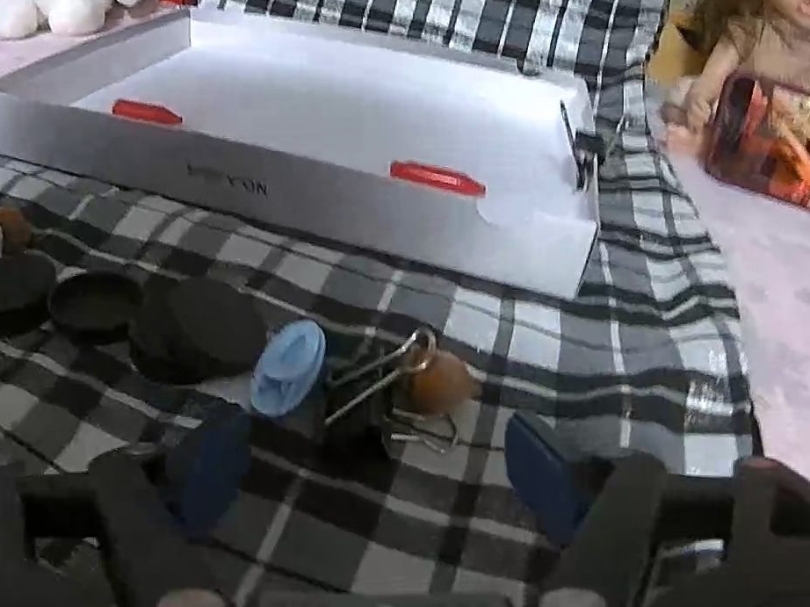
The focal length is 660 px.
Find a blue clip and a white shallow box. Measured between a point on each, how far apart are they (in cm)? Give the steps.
Blue clip: pixel (292, 361), depth ≈ 19.3 cm
White shallow box: pixel (301, 119), depth ≈ 36.8 cm
Offset in the image plane ≈ 11.3 cm
Depth offset = 36.8 − 19.3 = 17.5 cm
Straight-line distance = √(offset in the image plane² + depth offset²) = √(11.3² + 17.5²) = 20.8 cm
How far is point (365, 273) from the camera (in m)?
0.246
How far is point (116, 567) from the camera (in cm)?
6.1
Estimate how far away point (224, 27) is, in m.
0.470
